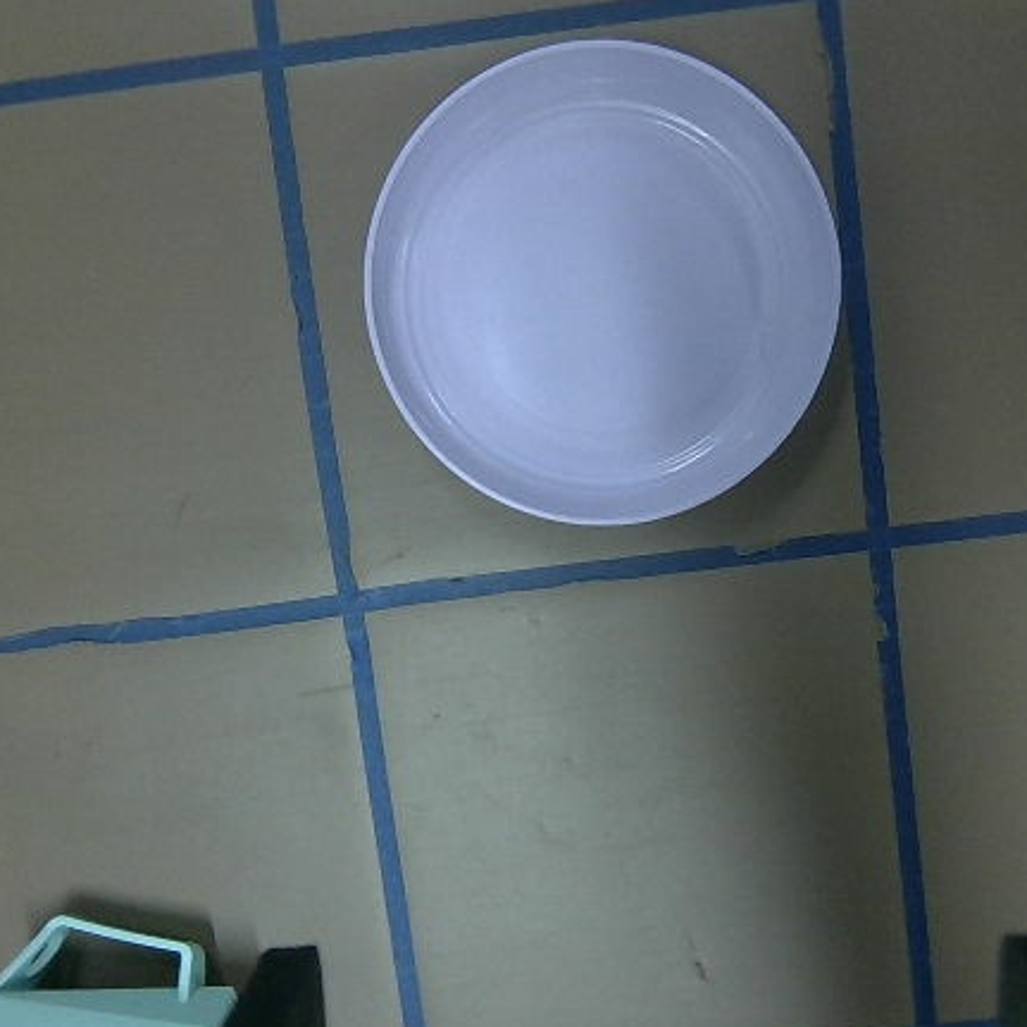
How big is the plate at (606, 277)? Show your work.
Physical size: about 20.0 cm
Edge pixels: (602, 41), (602, 523)
Apparent size = 523 - 41 = 482 px
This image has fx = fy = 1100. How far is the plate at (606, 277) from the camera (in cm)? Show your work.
Depth = focal length * physical size / apparent size = 1100 * 20.0 / 482 = 45.6 cm
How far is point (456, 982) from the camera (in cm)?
52.9
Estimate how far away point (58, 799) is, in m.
0.522
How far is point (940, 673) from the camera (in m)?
0.508
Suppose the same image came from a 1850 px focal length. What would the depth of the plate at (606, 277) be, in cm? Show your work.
Depth = focal length * physical size / apparent size = 1850 * 20.0 / 482 = 76.8 cm
